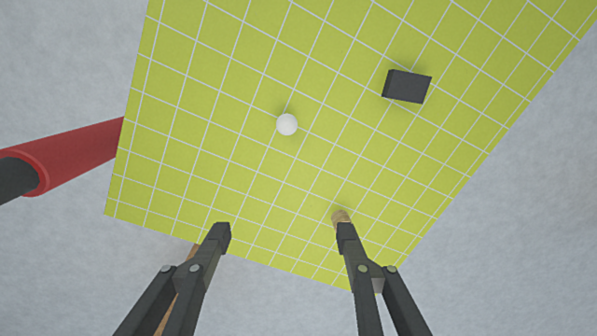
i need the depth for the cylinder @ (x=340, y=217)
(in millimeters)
Its depth is about 452 mm.

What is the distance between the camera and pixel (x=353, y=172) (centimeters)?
I'd say 44.7 cm.

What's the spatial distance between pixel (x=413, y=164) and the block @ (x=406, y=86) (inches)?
About 6.1 in apart.

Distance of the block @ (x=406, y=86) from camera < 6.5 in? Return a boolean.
false

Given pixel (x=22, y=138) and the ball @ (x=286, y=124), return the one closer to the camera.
I'd say the ball @ (x=286, y=124).

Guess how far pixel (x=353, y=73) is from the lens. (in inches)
Around 15.0 in.

